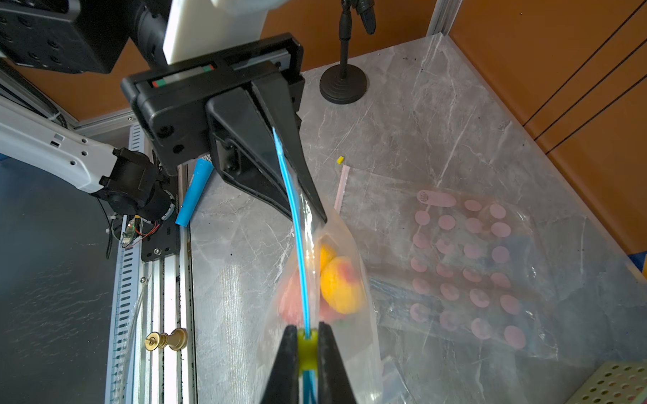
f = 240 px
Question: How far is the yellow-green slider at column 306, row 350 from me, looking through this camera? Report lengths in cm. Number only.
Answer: 8.2

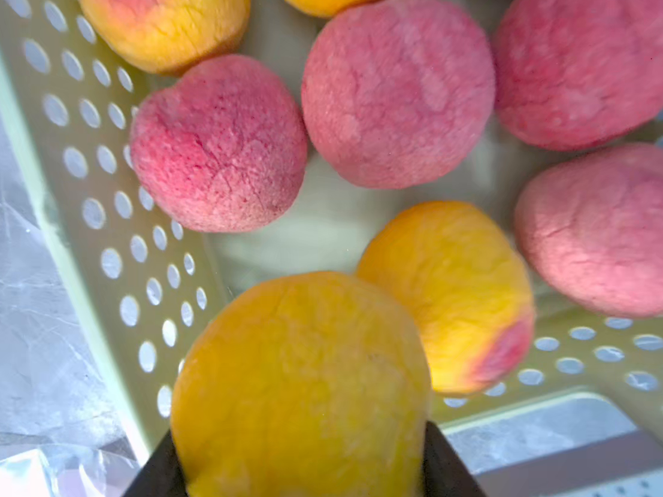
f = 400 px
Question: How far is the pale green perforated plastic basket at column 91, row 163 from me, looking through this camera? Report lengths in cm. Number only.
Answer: 12.0

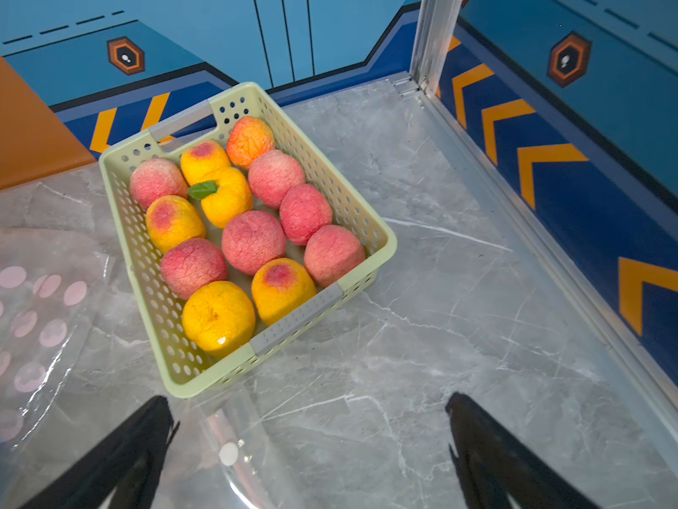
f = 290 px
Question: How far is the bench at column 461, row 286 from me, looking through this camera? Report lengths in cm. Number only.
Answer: 32.0

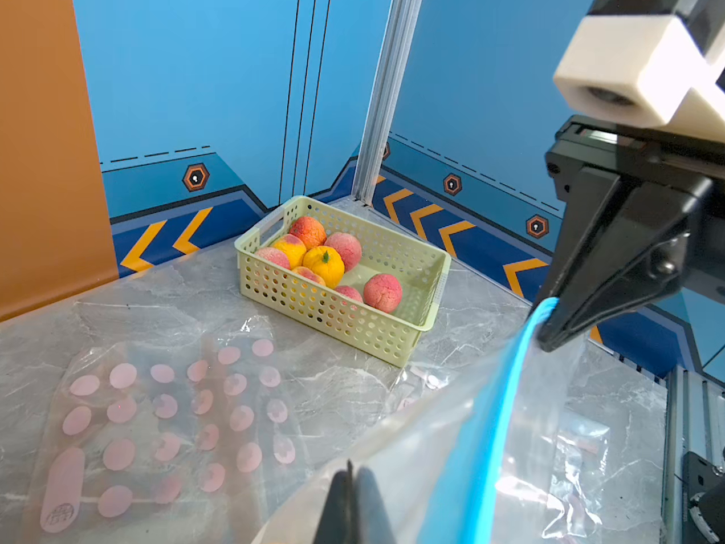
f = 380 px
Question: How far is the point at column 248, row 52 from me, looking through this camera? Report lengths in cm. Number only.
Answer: 57.7

